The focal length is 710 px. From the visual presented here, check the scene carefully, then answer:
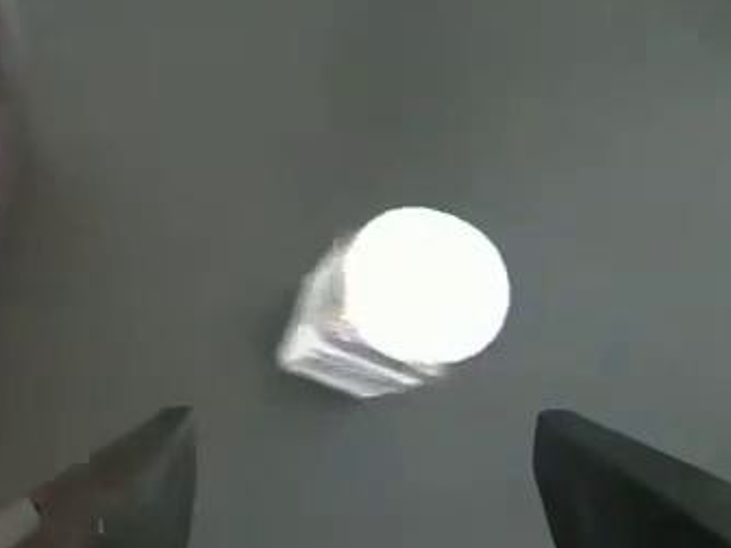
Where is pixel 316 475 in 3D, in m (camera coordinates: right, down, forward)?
(-0.021, 0.083, 0.289)

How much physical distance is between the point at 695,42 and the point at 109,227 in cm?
32.2

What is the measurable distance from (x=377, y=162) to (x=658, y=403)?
17.4 cm

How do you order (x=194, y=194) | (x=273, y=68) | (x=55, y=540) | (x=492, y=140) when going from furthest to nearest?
(x=492, y=140)
(x=273, y=68)
(x=194, y=194)
(x=55, y=540)

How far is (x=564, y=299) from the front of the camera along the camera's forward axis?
343 mm

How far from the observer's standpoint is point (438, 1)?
0.36 meters

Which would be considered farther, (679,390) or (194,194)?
(679,390)

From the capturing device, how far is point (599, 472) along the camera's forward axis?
8.7 centimetres

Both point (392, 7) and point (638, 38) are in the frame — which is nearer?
point (392, 7)

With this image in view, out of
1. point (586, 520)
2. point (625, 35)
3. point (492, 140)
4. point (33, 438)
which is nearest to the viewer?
point (586, 520)

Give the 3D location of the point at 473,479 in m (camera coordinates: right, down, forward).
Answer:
(0.046, 0.089, 0.308)

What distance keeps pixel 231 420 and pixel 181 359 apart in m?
0.03

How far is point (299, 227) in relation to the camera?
0.31m

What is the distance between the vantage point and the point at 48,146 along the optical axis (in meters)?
0.29

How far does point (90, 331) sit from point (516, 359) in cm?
18.7

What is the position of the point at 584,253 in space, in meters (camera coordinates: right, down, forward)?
(0.104, -0.009, 0.352)

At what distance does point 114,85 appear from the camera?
0.999 ft

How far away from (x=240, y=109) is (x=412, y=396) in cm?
14.8

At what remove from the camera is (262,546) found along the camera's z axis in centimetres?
27.6

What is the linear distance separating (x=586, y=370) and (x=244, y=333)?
6.29 inches

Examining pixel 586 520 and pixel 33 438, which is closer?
pixel 586 520

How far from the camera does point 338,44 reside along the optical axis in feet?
1.12

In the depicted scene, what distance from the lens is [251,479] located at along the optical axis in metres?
0.28
